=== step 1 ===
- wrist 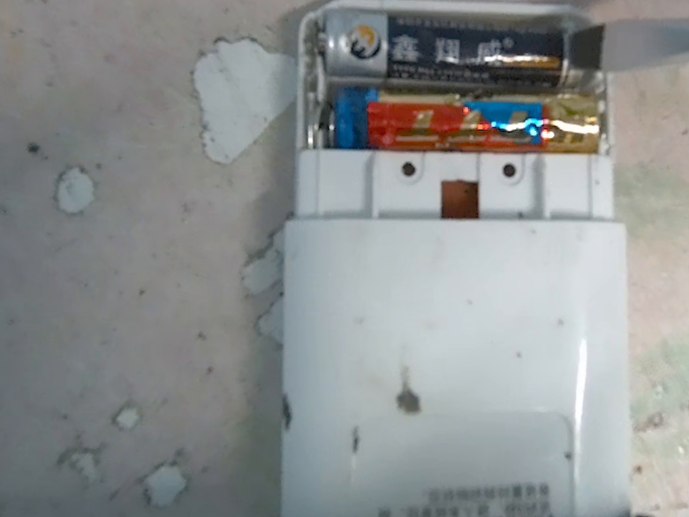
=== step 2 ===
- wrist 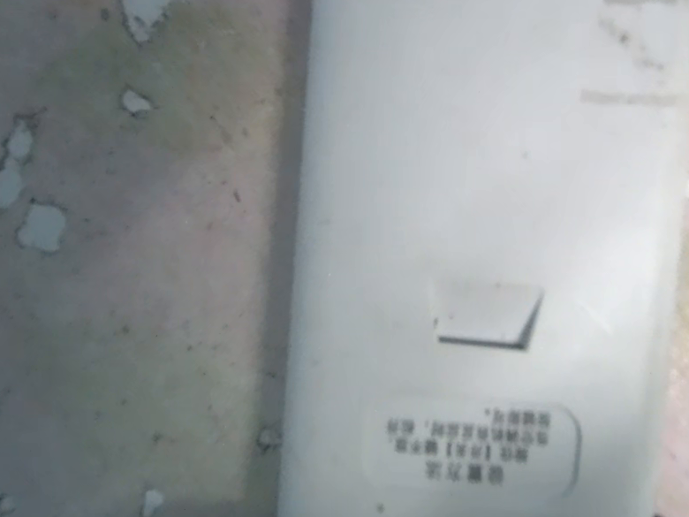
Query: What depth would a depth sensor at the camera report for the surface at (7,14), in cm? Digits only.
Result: 10
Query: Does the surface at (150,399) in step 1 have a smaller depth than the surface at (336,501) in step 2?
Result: No.
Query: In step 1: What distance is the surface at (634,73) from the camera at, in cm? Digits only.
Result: 10
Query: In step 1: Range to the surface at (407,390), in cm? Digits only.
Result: 9
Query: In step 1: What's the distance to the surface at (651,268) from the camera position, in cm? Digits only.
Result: 10
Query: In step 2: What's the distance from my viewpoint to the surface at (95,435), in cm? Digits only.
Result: 11
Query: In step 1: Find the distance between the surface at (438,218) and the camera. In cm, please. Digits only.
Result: 9
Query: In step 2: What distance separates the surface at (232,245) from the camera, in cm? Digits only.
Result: 10
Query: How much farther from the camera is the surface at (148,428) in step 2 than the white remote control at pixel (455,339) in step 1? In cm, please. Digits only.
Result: 2
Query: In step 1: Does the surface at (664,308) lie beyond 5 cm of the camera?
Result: Yes.
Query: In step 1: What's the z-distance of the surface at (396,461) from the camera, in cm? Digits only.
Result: 9
